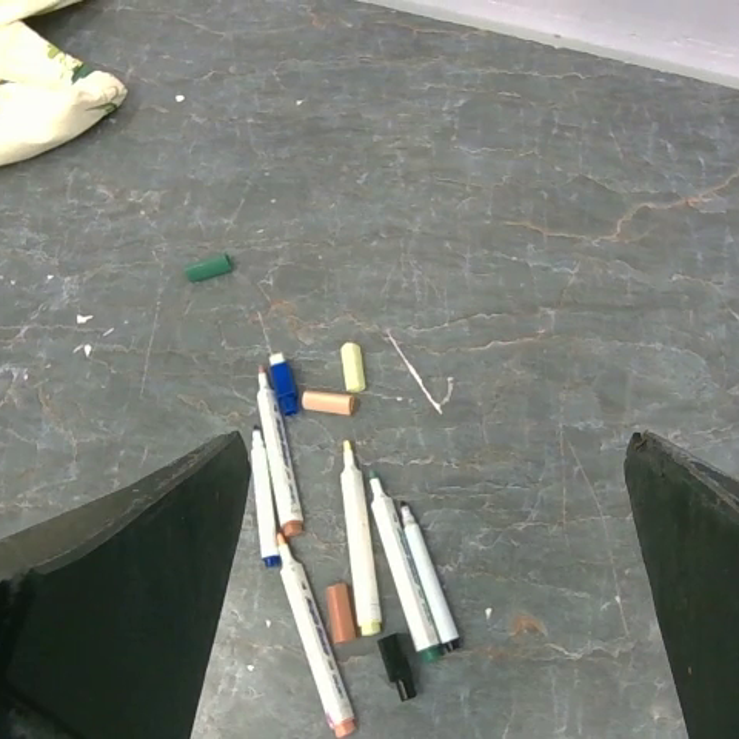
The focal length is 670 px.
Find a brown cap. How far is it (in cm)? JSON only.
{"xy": [339, 591], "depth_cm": 36.8}
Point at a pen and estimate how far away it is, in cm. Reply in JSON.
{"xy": [271, 422], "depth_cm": 40.7}
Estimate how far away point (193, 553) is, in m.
0.12
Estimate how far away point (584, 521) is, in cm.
38.9
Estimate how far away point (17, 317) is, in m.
0.45
